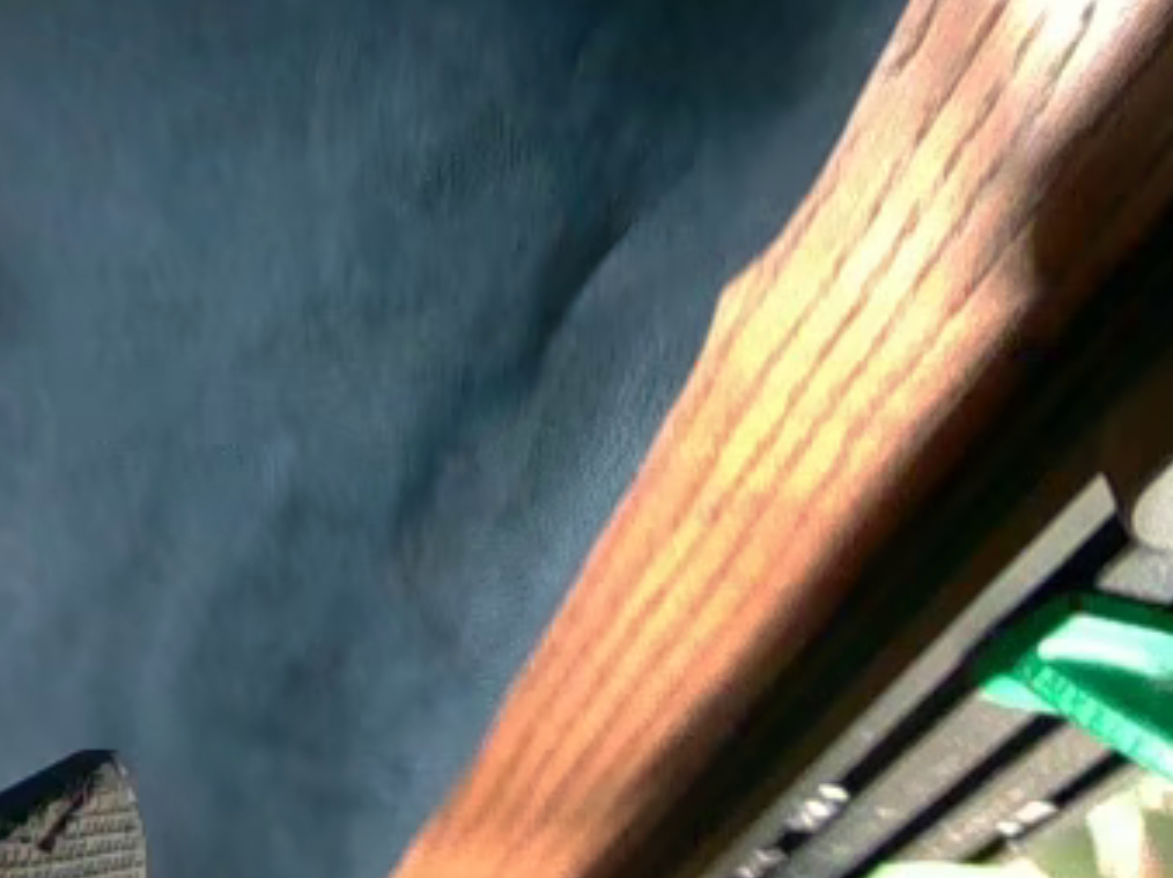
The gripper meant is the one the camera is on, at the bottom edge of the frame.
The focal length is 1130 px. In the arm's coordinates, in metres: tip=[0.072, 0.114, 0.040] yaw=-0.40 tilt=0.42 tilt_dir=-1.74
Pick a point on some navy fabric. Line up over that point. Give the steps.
Navy fabric: at (203, 157)
Spot straight below the gripper: (648, 491)
Gap right in the picture ~ -0.038 m
Gap up in the picture ~ 0.035 m
Picture right, in the arm's axes = (cos(yaw), sin(yaw)) = (cos(-0.40), sin(-0.40)) = (0.921, -0.389)
Picture up, in the arm's axes = (-sin(yaw), cos(yaw)) = (0.389, 0.921)
Move = gap right * picture right + gap up * picture up = -0.038 * (0.921, -0.389) + 0.035 * (0.389, 0.921) = (-0.021, 0.047) m
Goal = tip + move = (0.072, 0.114) + (-0.021, 0.047) = (0.051, 0.161) m
Distance to move = sqrt((-0.021)**2 + 0.047**2) = 0.051 m
Lined up before moving (within 0.02 m)? 0.051 >= 0.02, so no
